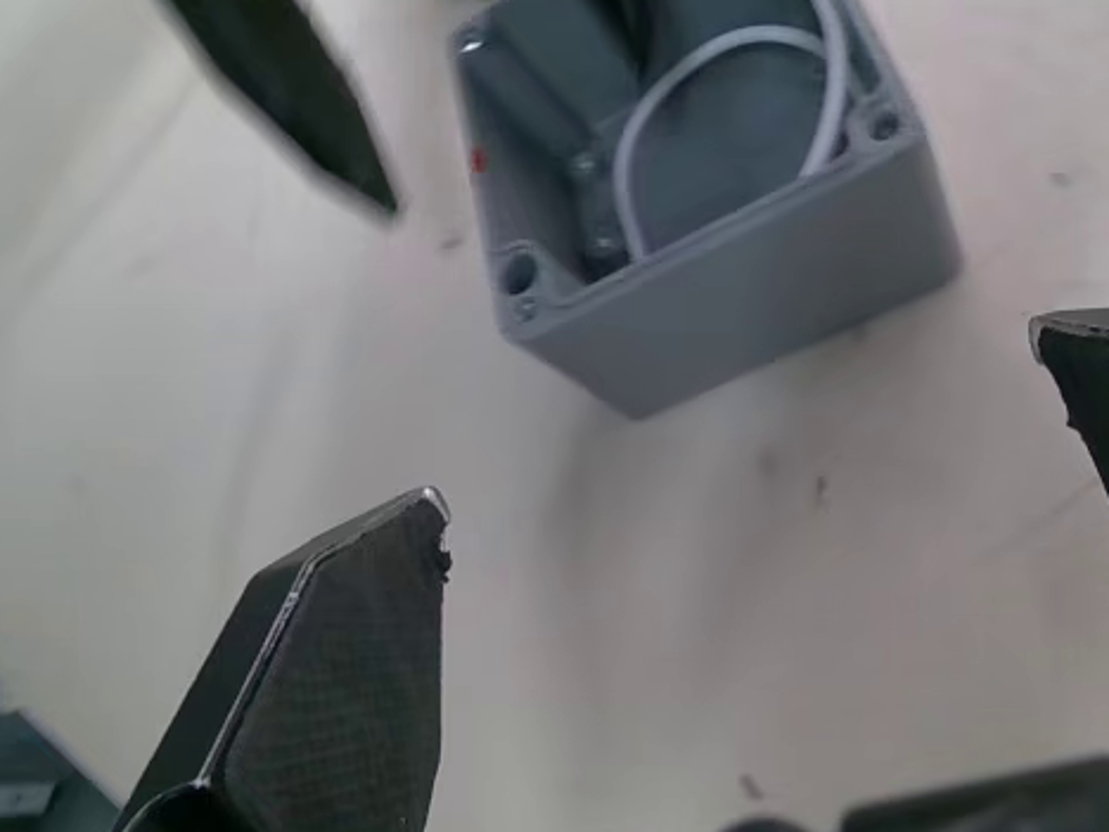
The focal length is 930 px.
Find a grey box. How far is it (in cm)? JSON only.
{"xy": [752, 259], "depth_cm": 14.5}
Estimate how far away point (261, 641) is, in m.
0.073
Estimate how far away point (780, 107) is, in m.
0.185
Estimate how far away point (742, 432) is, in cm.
17.3
